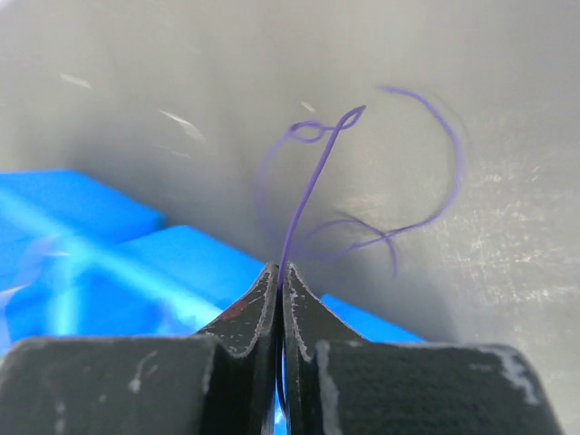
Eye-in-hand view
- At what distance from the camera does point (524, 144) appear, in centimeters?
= 23.0
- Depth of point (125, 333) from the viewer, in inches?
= 13.1
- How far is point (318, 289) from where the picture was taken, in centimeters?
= 30.7
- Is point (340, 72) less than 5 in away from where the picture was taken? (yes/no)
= no
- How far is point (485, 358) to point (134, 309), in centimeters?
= 34.8
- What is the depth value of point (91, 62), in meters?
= 0.340
